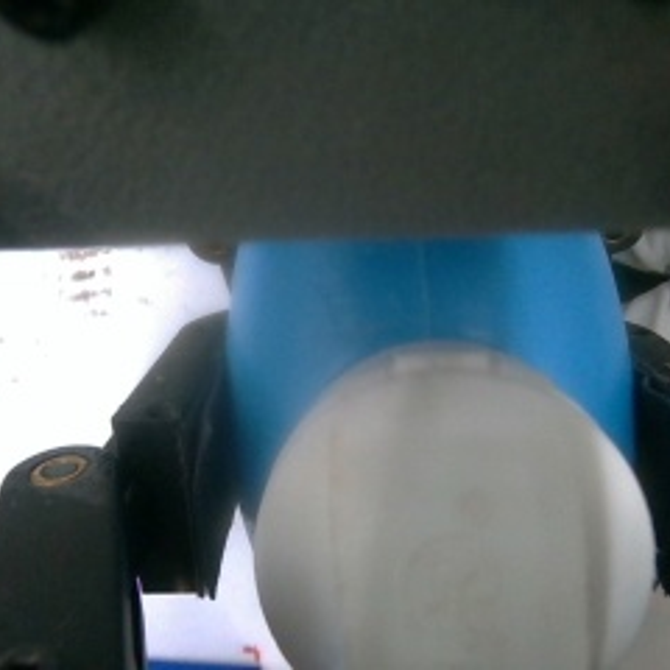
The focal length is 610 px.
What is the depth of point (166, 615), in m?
0.346
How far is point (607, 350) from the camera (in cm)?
8.1
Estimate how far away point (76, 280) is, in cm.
33.1
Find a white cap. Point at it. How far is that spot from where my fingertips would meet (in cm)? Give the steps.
Where the fingertips would meet: pixel (407, 376), depth: about 11.4 cm
White cap: pixel (456, 540), depth: about 5.6 cm
Forward = object depth - fingertip depth = 5.6 - 11.4 = -5.8 cm
Right of the fingertips: about 0.0 cm
Down from the fingertips: about 1.2 cm
Straight-line distance = sqrt(forward^2 + right^2 + down^2) = sqrt((-5.8)^2 + 0.0^2 + 1.2^2) = 5.9 cm
